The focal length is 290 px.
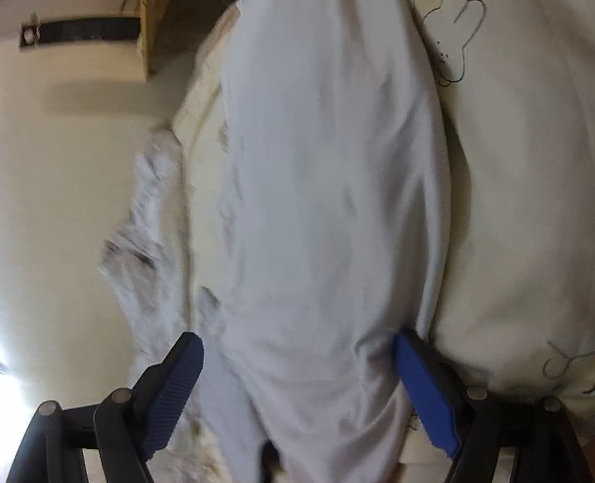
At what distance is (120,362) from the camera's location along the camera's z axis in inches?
52.87

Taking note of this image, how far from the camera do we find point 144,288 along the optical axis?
1.052 metres

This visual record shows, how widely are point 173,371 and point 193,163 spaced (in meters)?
0.664

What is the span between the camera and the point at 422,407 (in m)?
0.080

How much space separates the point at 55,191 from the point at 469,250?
1.465m

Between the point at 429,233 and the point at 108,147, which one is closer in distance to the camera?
the point at 429,233

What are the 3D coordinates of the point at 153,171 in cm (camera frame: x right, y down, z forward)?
(-48.9, -24.1, 87.9)

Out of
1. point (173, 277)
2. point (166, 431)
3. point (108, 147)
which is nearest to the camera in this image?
point (166, 431)

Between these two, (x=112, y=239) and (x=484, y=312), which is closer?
(x=484, y=312)

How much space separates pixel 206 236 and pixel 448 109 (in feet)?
1.577

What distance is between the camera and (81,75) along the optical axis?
0.835 metres

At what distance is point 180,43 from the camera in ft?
3.272

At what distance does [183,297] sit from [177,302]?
0.141 feet

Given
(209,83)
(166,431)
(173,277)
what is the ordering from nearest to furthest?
(166,431) < (209,83) < (173,277)

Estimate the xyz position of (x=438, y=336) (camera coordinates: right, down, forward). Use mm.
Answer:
(57, 38, 101)

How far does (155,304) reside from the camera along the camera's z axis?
99.1 centimetres

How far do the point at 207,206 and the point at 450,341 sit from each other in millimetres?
482

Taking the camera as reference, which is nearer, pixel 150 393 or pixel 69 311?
pixel 150 393

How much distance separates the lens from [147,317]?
101.2 centimetres

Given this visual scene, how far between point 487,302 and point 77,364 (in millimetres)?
1890

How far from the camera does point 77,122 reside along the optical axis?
2.990ft

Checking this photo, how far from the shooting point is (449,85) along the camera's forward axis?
9.1 centimetres

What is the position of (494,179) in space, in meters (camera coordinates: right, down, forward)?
(0.067, -0.022, 0.081)
